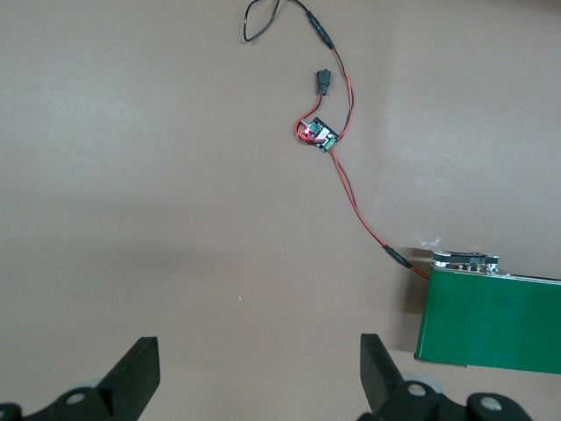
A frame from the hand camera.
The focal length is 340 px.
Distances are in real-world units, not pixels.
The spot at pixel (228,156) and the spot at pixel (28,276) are 15.7in apart.
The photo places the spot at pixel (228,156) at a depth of 22.2in.
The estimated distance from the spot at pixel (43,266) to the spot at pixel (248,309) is 14.0in.
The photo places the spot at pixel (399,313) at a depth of 23.6in.
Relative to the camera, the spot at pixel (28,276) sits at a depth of 22.9in.
